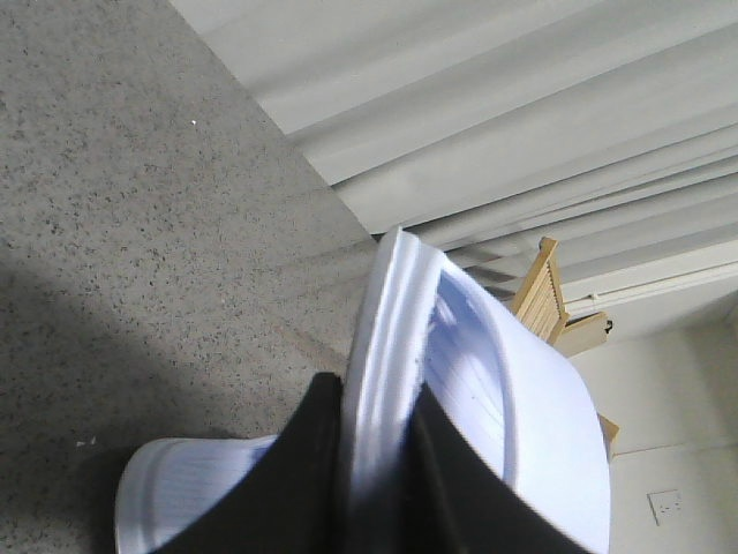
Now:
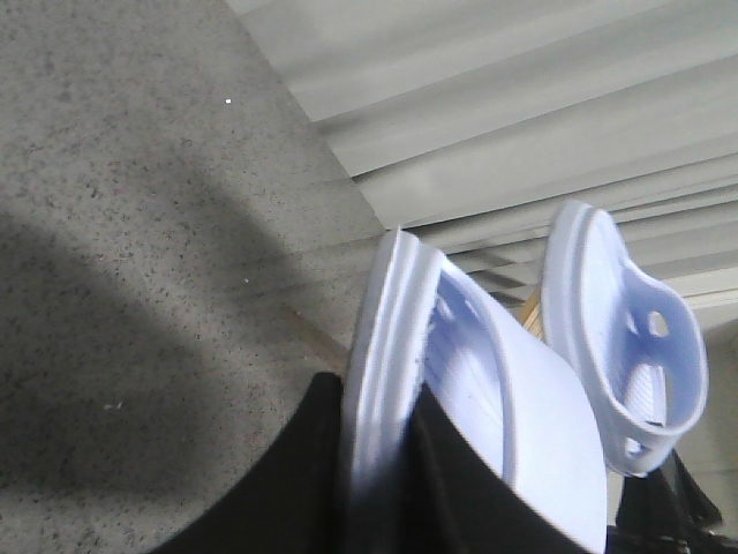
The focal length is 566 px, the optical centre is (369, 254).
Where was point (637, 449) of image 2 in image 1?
moved
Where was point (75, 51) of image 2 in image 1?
[27, 88]
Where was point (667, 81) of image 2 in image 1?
[636, 69]
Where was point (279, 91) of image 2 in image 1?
[249, 107]
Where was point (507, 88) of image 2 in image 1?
[478, 87]
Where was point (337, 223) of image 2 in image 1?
[318, 233]
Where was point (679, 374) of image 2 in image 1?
moved
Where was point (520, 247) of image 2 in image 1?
[507, 241]
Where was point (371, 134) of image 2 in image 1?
[347, 142]
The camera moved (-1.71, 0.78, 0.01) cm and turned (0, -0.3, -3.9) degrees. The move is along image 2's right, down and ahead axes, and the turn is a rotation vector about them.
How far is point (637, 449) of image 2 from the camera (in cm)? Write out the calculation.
Match in image 1: it moved, so can't triangulate
Estimated depth ≈ 29.7 cm
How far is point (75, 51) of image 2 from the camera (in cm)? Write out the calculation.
Match in image 1: (27, 88)
Lens distortion: small
Corrected for the turn = (27, 88) rotated by (0, 0.3, 3.9) degrees = (43, 66)
Shift in x = 43 - 75 = -32 px
Pixels from centre = 43 - 369 = -326 px
Depth = (focal length × move right - pixels from centre × move ahead) / shift = (566 × (-1.71) - (-326) × 0.01) / (-32) = (-967.86 - (-3.26)) / (-32) = -964.6 / (-32) = 30.1 cm
